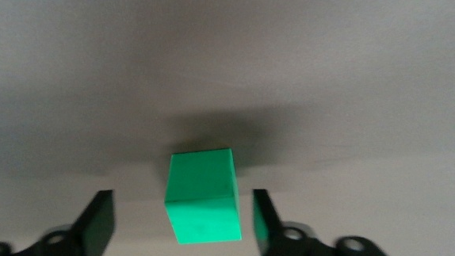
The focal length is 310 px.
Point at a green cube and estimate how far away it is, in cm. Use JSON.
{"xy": [201, 202], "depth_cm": 14.8}
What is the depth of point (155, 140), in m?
0.176
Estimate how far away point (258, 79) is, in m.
0.152
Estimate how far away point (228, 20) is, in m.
0.137
